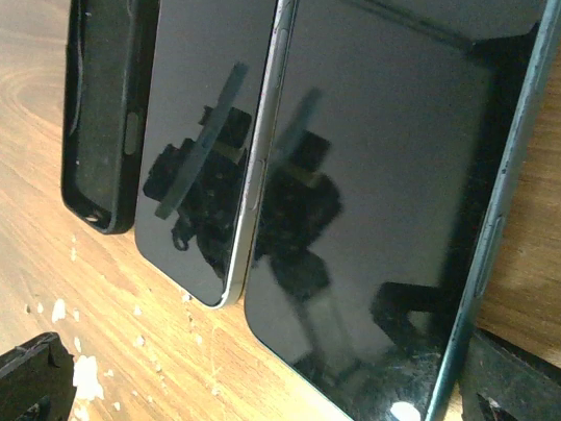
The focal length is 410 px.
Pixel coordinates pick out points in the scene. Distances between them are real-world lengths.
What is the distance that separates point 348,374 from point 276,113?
0.263 feet

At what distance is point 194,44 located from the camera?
155 millimetres

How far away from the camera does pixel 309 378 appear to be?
0.396 ft

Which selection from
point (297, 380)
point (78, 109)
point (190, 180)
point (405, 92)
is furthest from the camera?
point (78, 109)

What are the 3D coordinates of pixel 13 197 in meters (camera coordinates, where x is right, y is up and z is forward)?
(-0.236, 0.011, 0.346)

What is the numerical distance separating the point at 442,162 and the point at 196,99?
0.10 m

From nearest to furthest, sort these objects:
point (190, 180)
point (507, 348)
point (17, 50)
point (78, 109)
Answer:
point (507, 348) < point (190, 180) < point (78, 109) < point (17, 50)

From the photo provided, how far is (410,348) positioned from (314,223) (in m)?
0.04

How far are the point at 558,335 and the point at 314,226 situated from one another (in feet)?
0.20

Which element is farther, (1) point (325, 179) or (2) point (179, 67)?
(2) point (179, 67)

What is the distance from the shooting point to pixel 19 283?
1.117ft

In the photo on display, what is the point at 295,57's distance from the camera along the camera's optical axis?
122 mm

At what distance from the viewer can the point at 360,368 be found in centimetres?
10.8

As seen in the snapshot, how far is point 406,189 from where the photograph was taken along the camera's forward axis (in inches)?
3.96

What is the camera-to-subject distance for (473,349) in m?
0.09

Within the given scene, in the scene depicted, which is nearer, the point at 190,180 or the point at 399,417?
the point at 399,417

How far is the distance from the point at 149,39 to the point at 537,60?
155 millimetres

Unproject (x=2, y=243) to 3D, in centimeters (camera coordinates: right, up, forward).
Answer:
(-26.5, -3.1, 37.3)

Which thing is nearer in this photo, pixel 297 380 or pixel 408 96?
pixel 408 96

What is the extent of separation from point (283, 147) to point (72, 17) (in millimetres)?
173

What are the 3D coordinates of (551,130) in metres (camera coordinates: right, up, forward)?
(0.057, 0.017, 0.087)

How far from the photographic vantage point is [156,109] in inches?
6.83

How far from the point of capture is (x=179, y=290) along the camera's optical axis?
17.9cm
